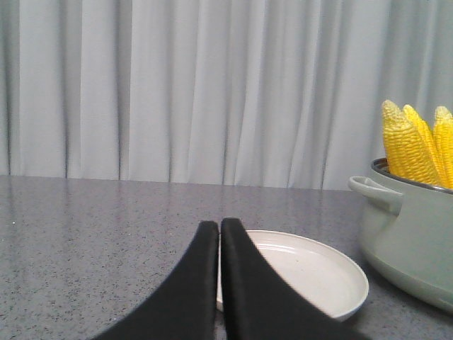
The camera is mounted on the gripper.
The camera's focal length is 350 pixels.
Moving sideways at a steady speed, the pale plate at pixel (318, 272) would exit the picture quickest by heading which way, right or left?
Right
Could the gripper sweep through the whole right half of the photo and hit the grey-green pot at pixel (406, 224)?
Yes
